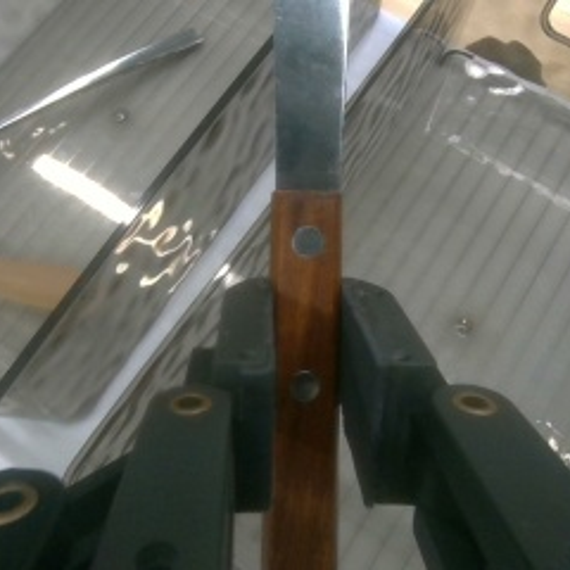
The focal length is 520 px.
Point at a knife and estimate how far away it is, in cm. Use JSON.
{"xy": [309, 29], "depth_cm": 8.2}
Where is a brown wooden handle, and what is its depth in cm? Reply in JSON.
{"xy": [298, 535], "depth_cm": 8.6}
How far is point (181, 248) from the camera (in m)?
0.201
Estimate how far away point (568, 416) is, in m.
0.205
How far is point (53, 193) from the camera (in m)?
0.241
